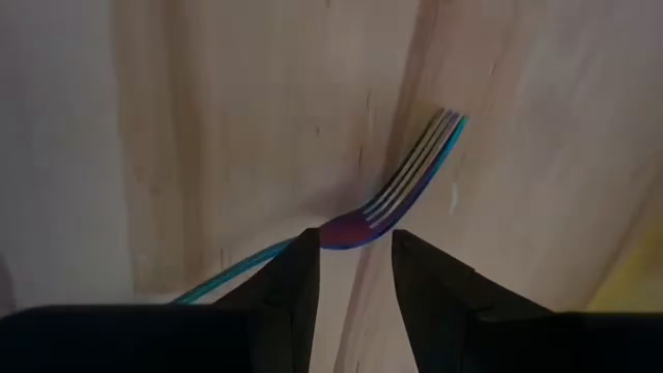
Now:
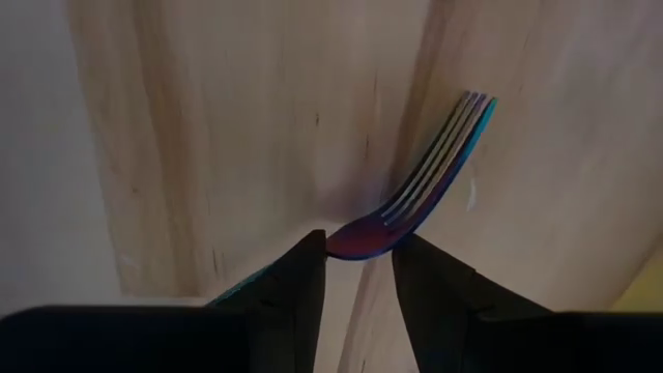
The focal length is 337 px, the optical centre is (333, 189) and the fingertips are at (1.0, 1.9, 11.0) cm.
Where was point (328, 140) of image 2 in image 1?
[326, 146]
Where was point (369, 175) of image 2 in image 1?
[363, 177]
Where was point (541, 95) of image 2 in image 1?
[505, 112]
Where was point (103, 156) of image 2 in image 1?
[129, 160]
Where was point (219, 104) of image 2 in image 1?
[232, 115]
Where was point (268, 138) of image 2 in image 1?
[274, 144]
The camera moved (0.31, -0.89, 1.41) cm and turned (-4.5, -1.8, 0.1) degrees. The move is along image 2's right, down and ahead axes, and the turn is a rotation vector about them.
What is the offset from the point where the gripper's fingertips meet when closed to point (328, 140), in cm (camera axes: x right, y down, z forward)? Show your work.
Same point in image 1: (326, 146)
Lens distortion: small
Corrected for the turn = (326, 146) rotated by (4.5, 1.8, -0.1) degrees = (336, 119)
Disparity in y = 119 - 140 = -21 px
Pixels from centre = 119 - 189 = -70 px
Depth = (focal length * move down - pixels from centre * move ahead) / disparity = (337 * (-0.89) - (-70) * 1.41) / (-21) = (-299.93 - (-98.7)) / (-21) = -201.23 / (-21) = 9.6 cm
Right of the camera = (x - centre x) * depth / focal length = (328 - 333) * 9.6 / 337 = -0.1 cm
Down from the camera = (y - centre y) * depth / focal length = (140 - 189) * 9.6 / 337 = -1.4 cm
Offset = (right, down, depth) - fingertips = (-0.1, -1.4, 9.6) - (1.0, 1.9, 11.0) = (-1.1, -3.3, -1.4) cm
If I closed now, would that point be between the fingertips? no
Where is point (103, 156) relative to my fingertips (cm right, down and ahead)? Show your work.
Same point in image 1: (129, 160)
Lens distortion: small
Corrected for the turn = (129, 160) rotated by (4.5, 1.8, -0.1) degrees = (141, 134)
Disparity in x = 141 - 103 = 38 px
Pixels from centre = 141 - 333 = -192 px
Depth = (focal length * move right - pixels from centre * move ahead) / disparity = (337 * 0.31 - (-192) * 1.41) / 38 = (104.47 - (-270.72)) / 38 = 375.19 / 38 = 9.9 cm
Right of the camera: about -6.9 cm
Down from the camera: about -1.0 cm
Offset = (right, down, depth) - fingertips = (-6.9, -1.0, 9.9) - (1.0, 1.9, 11.0) = (-7.9, -2.9, -1.1) cm
If I closed now, would that point be between the fingertips? no
